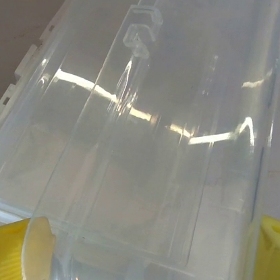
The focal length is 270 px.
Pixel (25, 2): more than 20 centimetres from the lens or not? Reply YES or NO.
YES.
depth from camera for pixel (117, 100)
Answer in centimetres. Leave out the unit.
30.3
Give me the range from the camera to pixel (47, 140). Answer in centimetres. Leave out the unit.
27.3
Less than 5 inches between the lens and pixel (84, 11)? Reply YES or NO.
NO.
